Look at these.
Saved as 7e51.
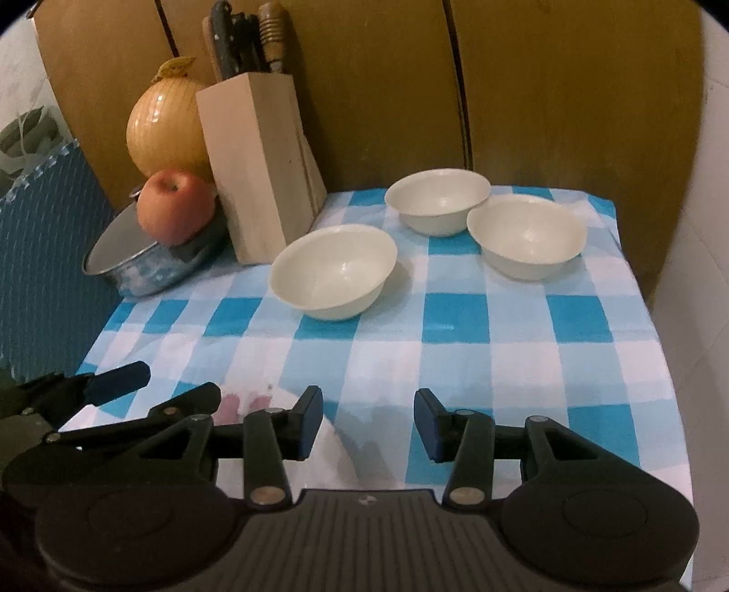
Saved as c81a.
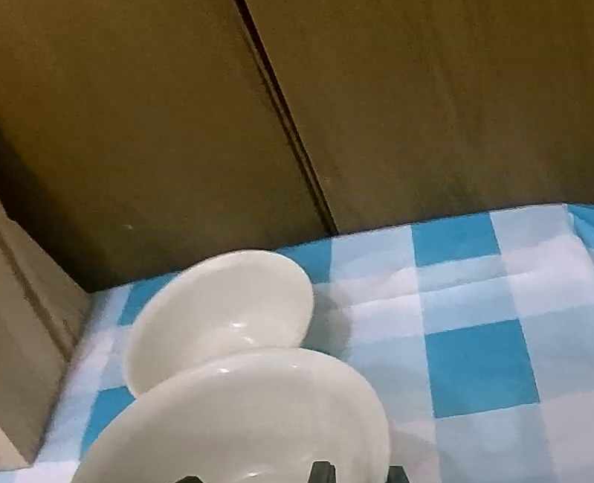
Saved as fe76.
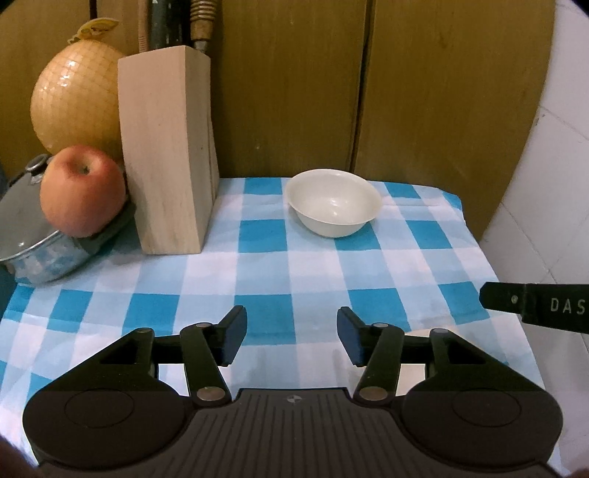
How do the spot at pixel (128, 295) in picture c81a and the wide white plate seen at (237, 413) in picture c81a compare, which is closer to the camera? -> the wide white plate seen at (237, 413) in picture c81a
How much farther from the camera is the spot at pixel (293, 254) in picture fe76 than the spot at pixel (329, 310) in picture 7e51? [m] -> 0.040 m
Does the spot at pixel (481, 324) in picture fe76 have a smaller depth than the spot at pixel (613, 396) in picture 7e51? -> nope
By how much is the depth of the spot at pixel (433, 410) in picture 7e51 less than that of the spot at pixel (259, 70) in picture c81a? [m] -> 0.218 m
